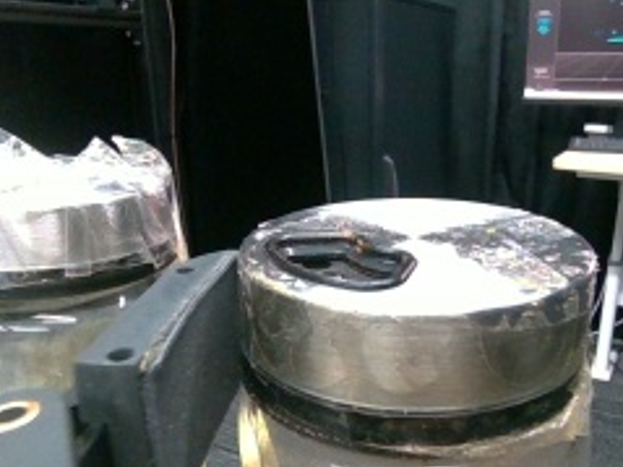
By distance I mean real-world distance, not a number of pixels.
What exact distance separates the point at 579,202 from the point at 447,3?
2.616 ft

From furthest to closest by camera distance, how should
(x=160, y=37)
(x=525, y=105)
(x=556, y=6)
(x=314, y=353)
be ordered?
(x=525, y=105), (x=556, y=6), (x=160, y=37), (x=314, y=353)

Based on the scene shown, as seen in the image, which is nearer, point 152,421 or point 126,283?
point 152,421

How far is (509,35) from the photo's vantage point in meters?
1.86

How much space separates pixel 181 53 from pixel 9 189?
1.43m

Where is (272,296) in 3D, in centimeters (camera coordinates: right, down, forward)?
(-0.4, 0.7, 6.7)

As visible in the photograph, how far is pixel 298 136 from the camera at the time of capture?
1408 millimetres

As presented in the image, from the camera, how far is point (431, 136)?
1.85m

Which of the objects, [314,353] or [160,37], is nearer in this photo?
[314,353]

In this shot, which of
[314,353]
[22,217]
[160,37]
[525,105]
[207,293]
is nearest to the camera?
[314,353]

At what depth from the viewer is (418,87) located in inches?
66.72

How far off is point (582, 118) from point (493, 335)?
196.3 centimetres

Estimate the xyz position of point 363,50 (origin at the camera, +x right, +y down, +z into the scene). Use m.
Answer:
(0.137, -0.464, 1.447)

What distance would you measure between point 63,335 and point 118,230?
0.084ft

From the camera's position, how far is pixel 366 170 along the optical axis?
5.006ft

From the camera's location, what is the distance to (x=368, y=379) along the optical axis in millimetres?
61

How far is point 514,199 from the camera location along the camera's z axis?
1964mm

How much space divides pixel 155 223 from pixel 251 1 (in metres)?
1.33

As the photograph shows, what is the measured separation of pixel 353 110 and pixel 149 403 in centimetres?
148.1

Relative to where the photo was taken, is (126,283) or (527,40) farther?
(527,40)

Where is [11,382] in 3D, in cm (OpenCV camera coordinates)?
(-6.5, 3.3, 13.3)

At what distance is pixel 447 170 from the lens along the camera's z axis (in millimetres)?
2025

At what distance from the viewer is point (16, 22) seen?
1202 millimetres
